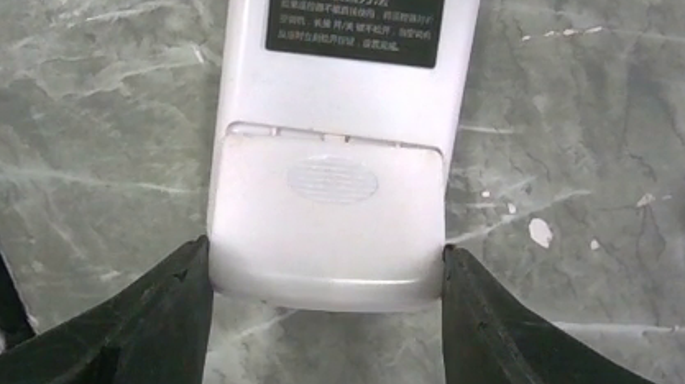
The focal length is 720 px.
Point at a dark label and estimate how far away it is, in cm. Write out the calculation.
Location: (339, 18)
Endpoints: (269, 9), (439, 30)
Apparent span = √((439 - 269)² + (30 - 9)²) = 171 px
True span ≈ 3.6 cm
Distance from the camera = focal length · true span / apparent span = 720 · 3.6 / 171 = 15.2 cm
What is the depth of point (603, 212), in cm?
18.6
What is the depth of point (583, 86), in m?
0.177
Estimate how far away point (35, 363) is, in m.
0.084
